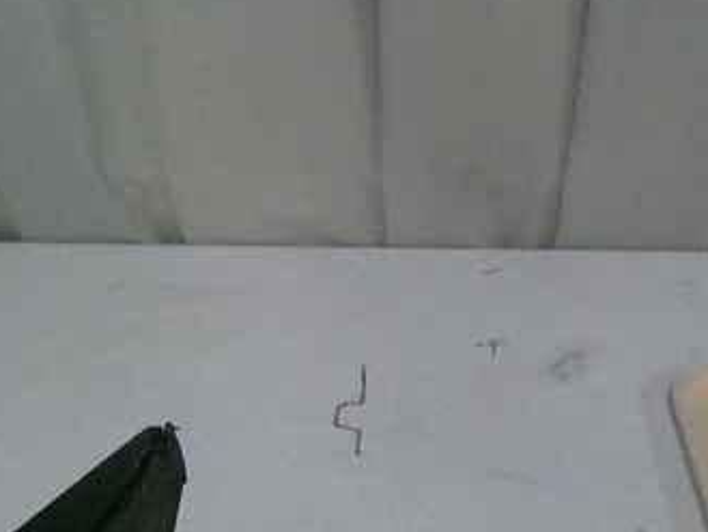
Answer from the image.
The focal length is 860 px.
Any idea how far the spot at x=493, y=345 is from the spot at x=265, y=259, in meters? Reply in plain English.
A straight line from the spot at x=493, y=345 to the spot at x=265, y=259 would be 0.179 m long.
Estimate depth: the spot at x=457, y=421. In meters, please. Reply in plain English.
The range from the camera to the spot at x=457, y=421 is 0.462 m.
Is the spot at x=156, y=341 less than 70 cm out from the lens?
Yes
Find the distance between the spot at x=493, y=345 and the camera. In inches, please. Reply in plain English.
Looking through the camera, the spot at x=493, y=345 is about 20.3 in away.
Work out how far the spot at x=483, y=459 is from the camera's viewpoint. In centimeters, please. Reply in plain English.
The spot at x=483, y=459 lies at roughly 43.8 cm from the camera.
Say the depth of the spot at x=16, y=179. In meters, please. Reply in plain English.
The spot at x=16, y=179 has a depth from the camera of 0.591 m.
